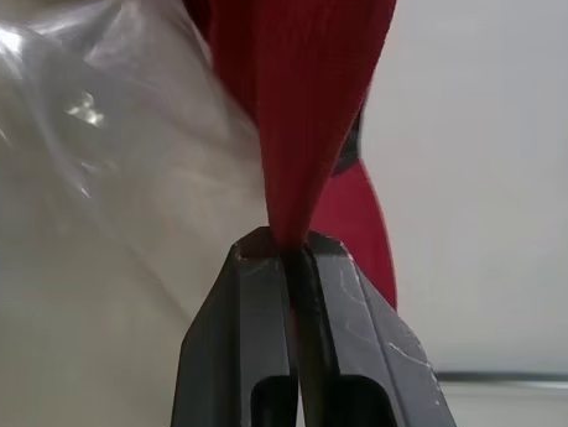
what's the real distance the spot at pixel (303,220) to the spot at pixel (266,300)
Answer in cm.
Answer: Approx. 1.8cm.
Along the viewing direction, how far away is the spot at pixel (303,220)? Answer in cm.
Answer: Approx. 8.4cm.
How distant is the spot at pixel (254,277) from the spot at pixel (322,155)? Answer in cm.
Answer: Approx. 2.2cm.
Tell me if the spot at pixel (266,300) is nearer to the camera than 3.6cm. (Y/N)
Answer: N.
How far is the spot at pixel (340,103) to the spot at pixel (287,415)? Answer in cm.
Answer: Approx. 4.5cm.
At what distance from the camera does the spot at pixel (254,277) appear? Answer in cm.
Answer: Approx. 7.5cm.
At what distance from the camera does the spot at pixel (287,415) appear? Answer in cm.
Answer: Approx. 6.5cm.
